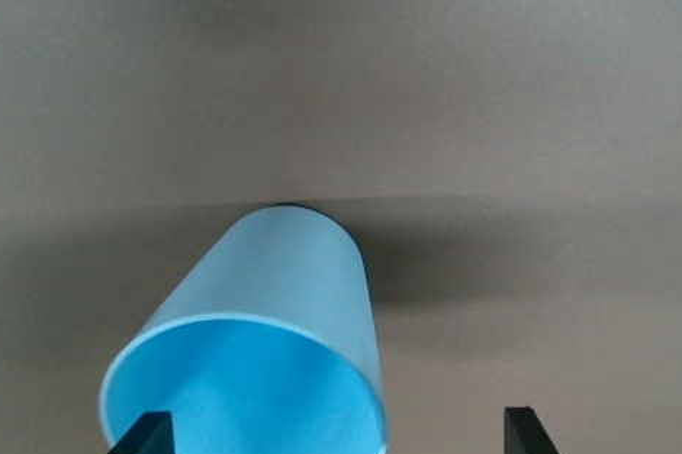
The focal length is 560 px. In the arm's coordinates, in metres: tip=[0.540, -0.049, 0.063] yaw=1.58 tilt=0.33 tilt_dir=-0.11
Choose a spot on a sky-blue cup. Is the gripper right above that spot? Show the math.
Sky-blue cup: pixel (256, 353)
Going straight down, the gripper lands at: (355, 288)
Error right in the picture ~ -0.037 m
Error up in the picture ~ -0.017 m
Picture right, in the arm's axes = (cos(yaw), sin(yaw)) = (cos(1.58), sin(1.58)) = (-0.009, 1.000)
Picture up, in the arm's axes = (-sin(yaw), cos(yaw)) = (-1.000, -0.009)
Move = error right * picture right + error up * picture up = -0.037 * (-0.009, 1.000) + (-0.017) * (-1.000, -0.009) = (0.017, -0.037) m
New position = tip + move = (0.540, -0.049) + (0.017, -0.037) = (0.557, -0.086) m
Length of the move = sqrt(0.017**2 + (-0.037)**2) = 0.041 m
Lined up (within 0.02 m)? 0.041 >= 0.02, so no
